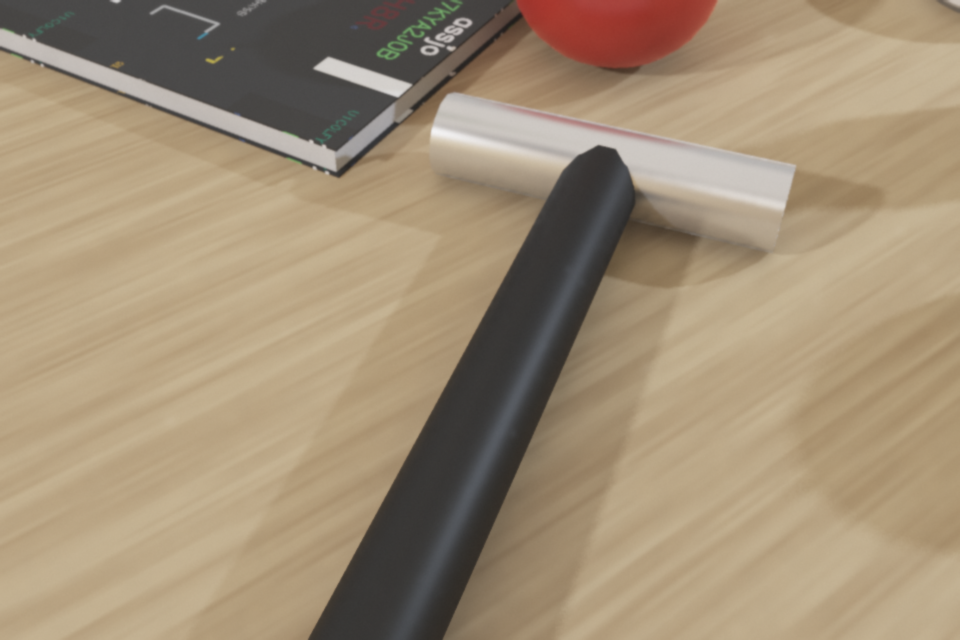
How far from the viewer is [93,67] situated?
38.5 cm

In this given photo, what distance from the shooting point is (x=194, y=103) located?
36.8cm

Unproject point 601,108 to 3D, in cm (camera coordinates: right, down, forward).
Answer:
(4.4, -7.6, 38.1)

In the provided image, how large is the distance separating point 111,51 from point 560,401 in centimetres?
22.2

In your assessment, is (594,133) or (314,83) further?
(314,83)

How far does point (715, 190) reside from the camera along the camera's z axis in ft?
1.02

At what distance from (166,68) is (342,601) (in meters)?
0.24

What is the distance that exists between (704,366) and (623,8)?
13.6cm

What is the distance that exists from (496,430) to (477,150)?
117mm

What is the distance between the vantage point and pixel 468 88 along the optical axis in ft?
1.28

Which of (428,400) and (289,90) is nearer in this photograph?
(428,400)

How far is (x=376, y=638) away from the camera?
7.99 inches

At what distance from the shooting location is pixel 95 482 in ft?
0.85

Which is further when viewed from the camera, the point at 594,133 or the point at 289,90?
the point at 289,90

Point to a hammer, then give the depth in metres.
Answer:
(527, 333), 0.263 metres

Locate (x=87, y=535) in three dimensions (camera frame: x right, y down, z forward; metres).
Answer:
(-0.092, 0.051, 0.249)

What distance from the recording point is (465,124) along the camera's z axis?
0.33 metres

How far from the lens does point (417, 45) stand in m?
0.39
